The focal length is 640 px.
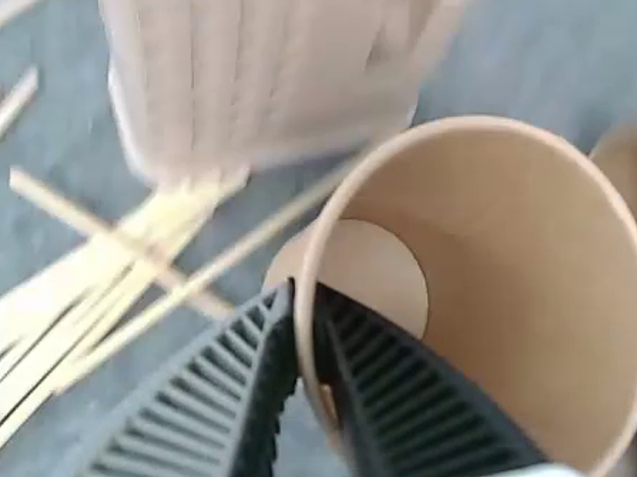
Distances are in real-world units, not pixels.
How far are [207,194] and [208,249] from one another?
2.5cm

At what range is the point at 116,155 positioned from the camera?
29.3 cm

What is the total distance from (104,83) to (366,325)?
22.8cm

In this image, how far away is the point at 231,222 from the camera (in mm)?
287

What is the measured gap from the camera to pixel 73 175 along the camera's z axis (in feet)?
0.949

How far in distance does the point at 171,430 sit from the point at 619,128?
0.285m

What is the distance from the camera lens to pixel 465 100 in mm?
306

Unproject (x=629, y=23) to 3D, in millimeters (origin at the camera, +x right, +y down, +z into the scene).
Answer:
(161, -112, 322)

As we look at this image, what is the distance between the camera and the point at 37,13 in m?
0.307

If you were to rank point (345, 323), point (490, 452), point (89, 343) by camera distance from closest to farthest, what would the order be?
point (490, 452)
point (345, 323)
point (89, 343)

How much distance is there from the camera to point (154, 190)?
11.41 inches

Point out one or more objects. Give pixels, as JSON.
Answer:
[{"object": "paper cup", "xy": [515, 278]}]

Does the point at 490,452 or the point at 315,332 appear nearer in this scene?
the point at 490,452

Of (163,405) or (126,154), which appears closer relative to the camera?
(163,405)

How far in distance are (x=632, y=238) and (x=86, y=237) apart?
0.725ft

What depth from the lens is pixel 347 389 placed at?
103mm

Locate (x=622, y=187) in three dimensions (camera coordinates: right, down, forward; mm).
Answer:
(148, -25, 304)

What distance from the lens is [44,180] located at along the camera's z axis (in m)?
0.288
